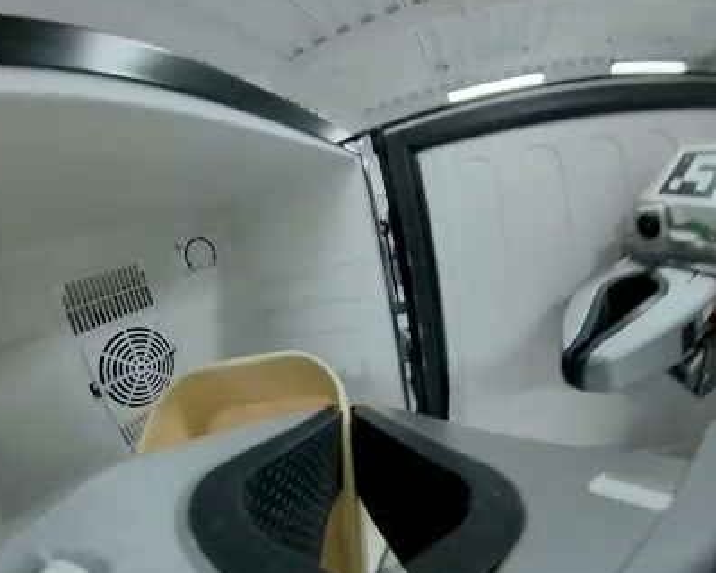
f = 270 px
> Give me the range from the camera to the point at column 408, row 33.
194.1 centimeters.
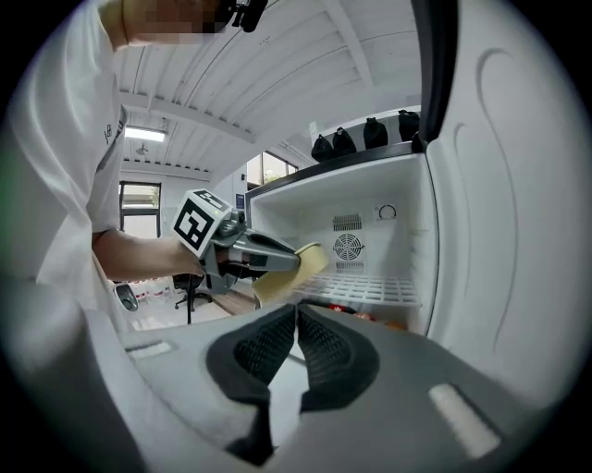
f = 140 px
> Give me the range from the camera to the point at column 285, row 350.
8.5 centimeters.
